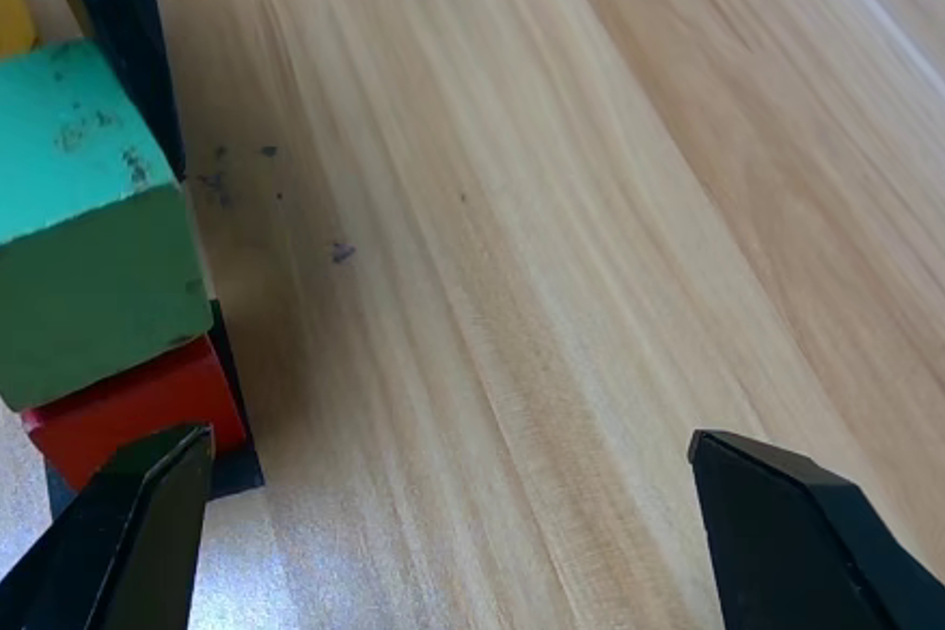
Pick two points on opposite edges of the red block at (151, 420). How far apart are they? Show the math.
Real size ≈ 4.0 cm
Endpoints: (49, 463), (232, 387)
Apparent size = √((232 - 49)² + (463 - 387)²) = 198 px
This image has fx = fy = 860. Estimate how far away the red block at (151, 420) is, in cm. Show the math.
Depth = focal length × real size / apparent size = 860 × 4.0 / 198 = 17.4 cm
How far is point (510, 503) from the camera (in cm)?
19.9
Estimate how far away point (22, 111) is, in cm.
14.0
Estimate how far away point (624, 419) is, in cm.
20.8
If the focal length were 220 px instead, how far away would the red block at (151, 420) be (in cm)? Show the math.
Depth = focal length × real size / apparent size = 220 × 4.0 / 198 = 4.4 cm
